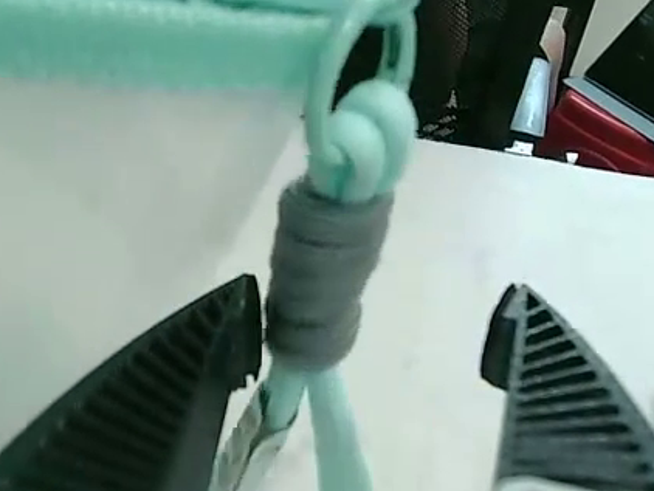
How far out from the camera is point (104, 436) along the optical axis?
94 millimetres

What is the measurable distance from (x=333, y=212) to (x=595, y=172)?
379 millimetres

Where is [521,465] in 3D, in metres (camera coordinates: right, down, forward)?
(0.023, 0.026, 0.085)

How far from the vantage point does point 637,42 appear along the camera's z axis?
4.412ft

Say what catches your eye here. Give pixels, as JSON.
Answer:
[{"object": "zip cord", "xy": [321, 267]}]

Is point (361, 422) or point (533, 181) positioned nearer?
point (361, 422)

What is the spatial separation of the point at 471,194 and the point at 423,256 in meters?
0.07

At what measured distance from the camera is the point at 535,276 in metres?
0.37

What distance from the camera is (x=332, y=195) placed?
0.393ft

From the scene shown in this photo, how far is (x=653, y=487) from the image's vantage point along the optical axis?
8.2cm

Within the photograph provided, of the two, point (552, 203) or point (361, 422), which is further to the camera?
point (552, 203)

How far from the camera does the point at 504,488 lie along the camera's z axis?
0.08 meters

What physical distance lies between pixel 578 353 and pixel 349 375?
205 millimetres

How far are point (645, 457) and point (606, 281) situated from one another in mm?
305

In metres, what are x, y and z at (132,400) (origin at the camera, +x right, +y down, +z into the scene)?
(-0.028, 0.022, 0.101)

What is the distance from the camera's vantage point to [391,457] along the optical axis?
276mm

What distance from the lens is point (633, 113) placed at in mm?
1233
